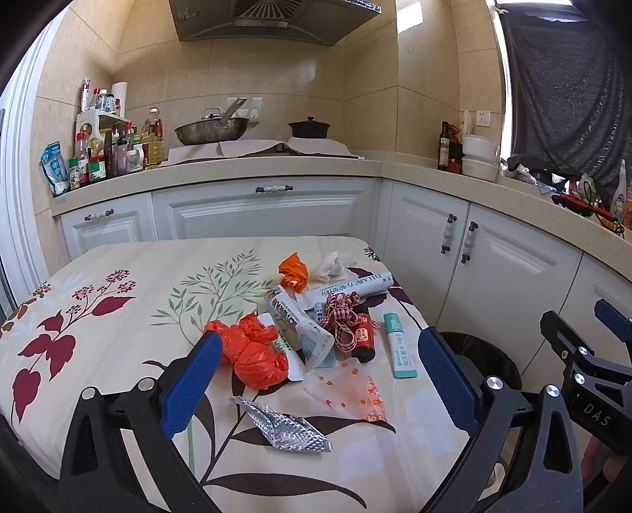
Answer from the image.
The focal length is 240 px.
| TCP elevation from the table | 96 mm. |
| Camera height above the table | 184 mm. |
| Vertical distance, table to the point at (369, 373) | 0 mm. |
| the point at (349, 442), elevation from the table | 0 mm. |
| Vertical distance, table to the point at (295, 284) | 20 mm. |
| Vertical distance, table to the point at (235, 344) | 41 mm. |
